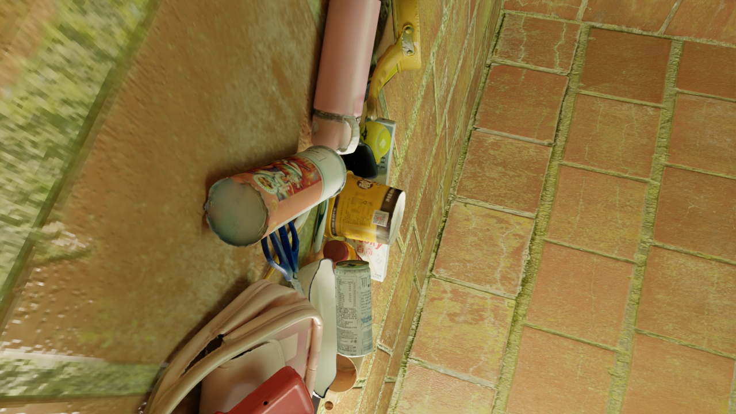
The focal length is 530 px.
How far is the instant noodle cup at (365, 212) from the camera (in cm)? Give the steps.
Edge pixels: (328, 207), (399, 228)
Actual size across the view: about 12.3 cm
Size in the image = sqrt((399 - 328)^2 + (228 - 207)^2) = 74 px
Distance = focal length * actual size / size in the image = 530 * 12.3 / 74 = 88.1 cm
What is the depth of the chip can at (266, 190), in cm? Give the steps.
Edge pixels: (206, 221), (346, 170)
Actual size across the view: about 16.6 cm
Size in the image = sqrt((346 - 206)^2 + (221 - 170)^2) = 149 px
Distance = focal length * actual size / size in the image = 530 * 16.6 / 149 = 59.0 cm
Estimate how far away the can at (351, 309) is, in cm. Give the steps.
Edge pixels: (352, 260), (355, 357)
Actual size across the view: about 15.5 cm
Size in the image = sqrt((355 - 352)^2 + (357 - 260)^2) = 97 px
Distance = focal length * actual size / size in the image = 530 * 15.5 / 97 = 84.7 cm
